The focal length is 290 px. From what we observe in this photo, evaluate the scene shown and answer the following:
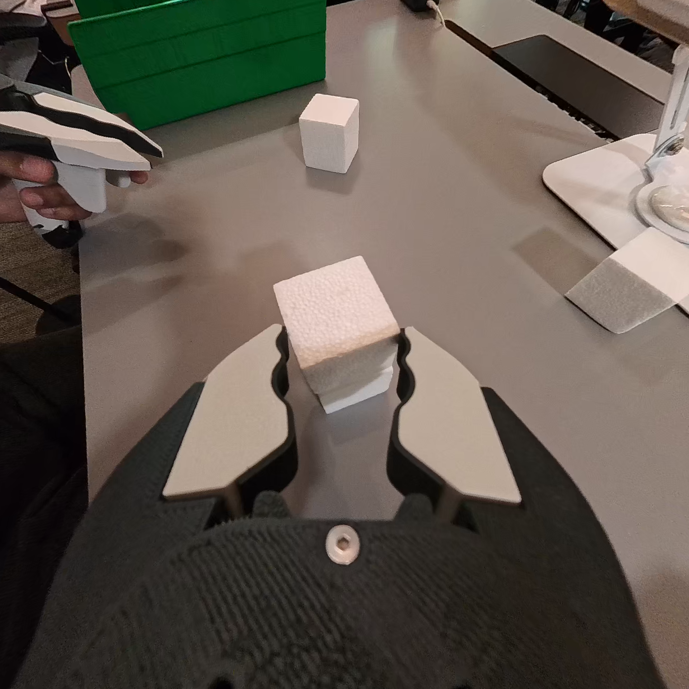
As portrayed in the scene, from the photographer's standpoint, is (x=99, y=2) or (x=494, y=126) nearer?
(x=494, y=126)

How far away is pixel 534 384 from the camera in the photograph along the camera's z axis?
21.6cm

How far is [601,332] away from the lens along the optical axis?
0.23 meters

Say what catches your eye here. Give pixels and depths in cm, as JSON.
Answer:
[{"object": "green box", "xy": [197, 56], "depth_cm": 33.5}, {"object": "grey table", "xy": [447, 223], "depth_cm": 28.8}, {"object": "white foam cube", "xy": [335, 313], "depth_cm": 13.4}]

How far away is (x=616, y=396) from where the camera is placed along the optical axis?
0.686ft

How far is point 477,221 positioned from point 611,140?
0.729 ft

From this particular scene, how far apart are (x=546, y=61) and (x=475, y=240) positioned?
1.211 feet

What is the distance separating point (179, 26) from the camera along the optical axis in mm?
309

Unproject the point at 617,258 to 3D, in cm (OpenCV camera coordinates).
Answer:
(19.0, -6.0, 20.1)

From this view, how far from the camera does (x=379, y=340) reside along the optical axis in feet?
0.42

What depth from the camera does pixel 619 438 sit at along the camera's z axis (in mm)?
197

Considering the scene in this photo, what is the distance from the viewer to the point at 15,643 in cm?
20.5

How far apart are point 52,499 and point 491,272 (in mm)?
428

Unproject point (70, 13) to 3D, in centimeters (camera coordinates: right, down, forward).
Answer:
(-41.6, -50.2, 43.8)

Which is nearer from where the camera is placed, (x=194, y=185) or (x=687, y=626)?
(x=687, y=626)

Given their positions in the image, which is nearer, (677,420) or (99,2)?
(677,420)

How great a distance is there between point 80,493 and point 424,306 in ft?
1.14

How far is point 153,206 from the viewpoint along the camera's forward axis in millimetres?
315
